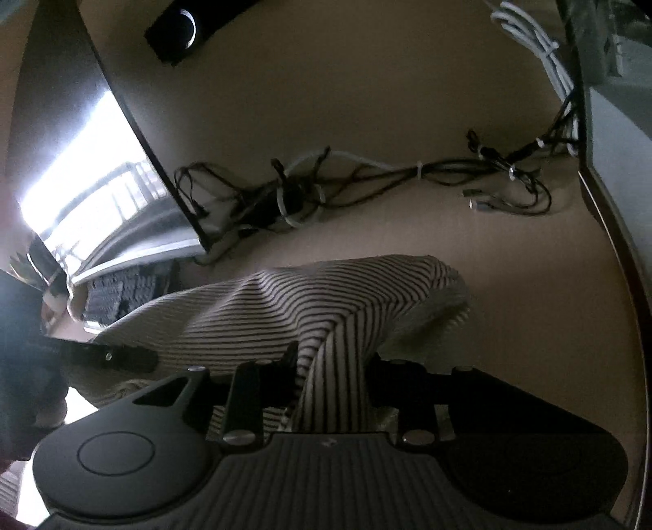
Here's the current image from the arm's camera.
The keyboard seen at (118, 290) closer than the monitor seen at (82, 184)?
no

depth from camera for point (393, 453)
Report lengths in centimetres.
5.2 cm

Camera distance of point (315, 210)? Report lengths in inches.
15.7 in

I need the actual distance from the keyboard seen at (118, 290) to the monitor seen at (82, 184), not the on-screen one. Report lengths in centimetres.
25.1 cm

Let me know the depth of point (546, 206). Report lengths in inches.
9.6 in

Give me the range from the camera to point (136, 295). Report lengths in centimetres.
43.2 cm

